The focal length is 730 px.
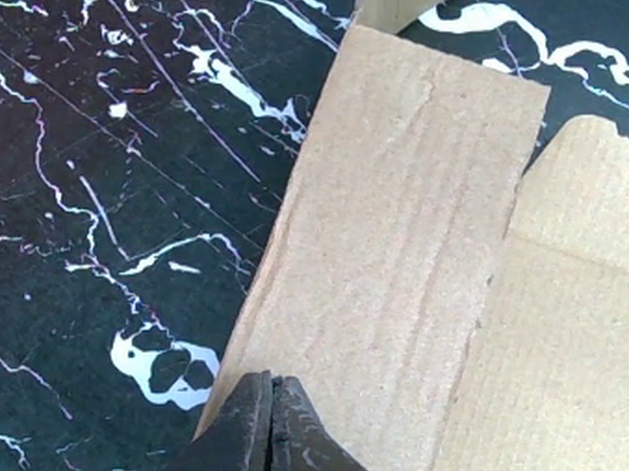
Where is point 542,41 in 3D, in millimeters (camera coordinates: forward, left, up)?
(280, -85, 72)

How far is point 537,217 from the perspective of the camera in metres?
0.26

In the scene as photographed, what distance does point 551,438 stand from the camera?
9.22 inches

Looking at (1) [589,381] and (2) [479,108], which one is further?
(1) [589,381]

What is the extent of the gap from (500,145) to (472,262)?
0.03 m

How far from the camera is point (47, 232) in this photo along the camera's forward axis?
25.1cm

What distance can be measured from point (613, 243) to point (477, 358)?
6.3cm

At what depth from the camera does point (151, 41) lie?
0.28 metres

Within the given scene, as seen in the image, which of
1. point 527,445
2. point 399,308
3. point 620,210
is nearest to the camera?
point 399,308

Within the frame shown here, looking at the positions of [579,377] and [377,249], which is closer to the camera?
[377,249]

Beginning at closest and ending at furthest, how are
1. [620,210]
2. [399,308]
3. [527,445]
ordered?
[399,308], [527,445], [620,210]

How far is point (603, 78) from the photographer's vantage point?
10.88 inches

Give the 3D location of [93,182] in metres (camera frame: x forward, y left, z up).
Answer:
(0.257, 0.079, 0.019)

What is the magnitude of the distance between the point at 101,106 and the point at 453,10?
0.14 m

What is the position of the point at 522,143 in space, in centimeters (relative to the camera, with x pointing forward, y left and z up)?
(16.9, -4.7, 2.1)

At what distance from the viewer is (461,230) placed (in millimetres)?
163

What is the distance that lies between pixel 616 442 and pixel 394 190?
0.13 meters

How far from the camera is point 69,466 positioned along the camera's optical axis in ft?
0.75

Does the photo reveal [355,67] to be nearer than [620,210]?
Yes

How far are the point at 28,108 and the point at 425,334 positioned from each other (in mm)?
182

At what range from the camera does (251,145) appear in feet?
0.86

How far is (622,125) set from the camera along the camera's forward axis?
0.27 m
